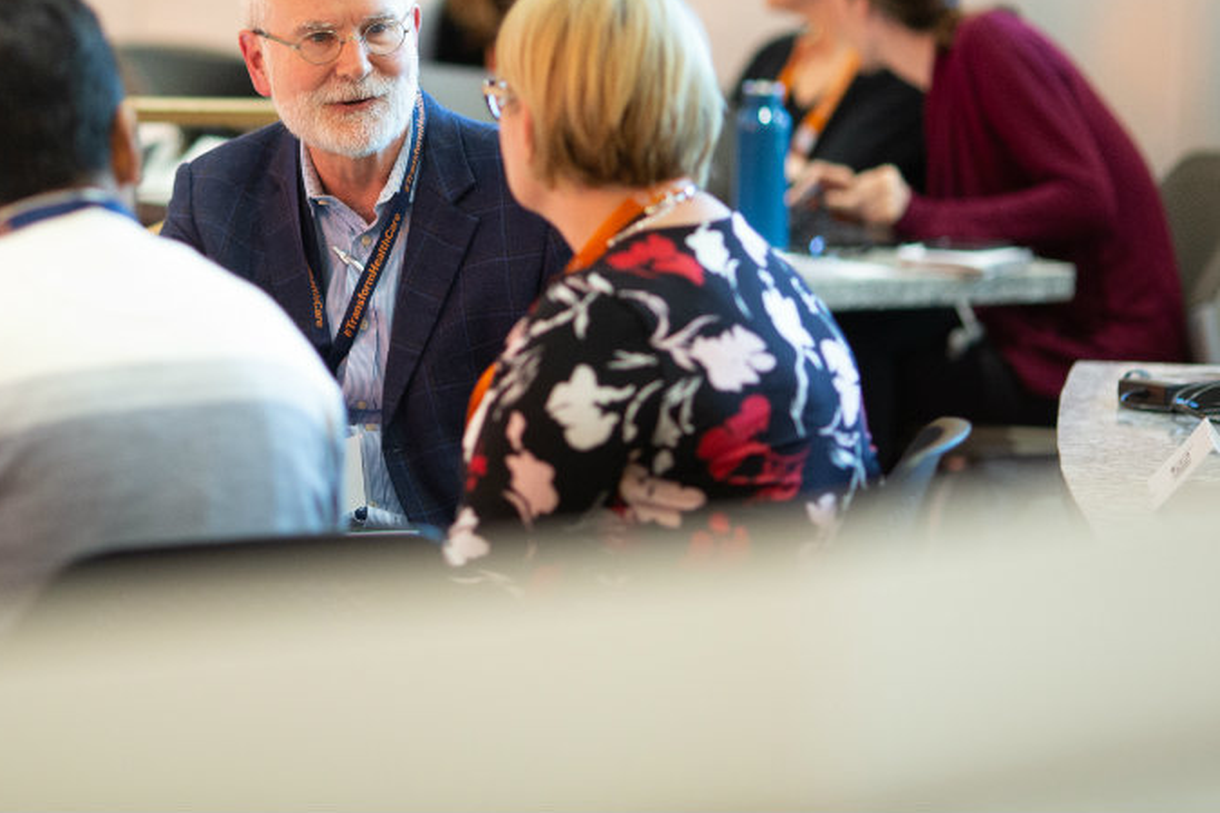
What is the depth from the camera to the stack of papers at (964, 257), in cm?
681.2
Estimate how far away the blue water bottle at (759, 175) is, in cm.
663.3
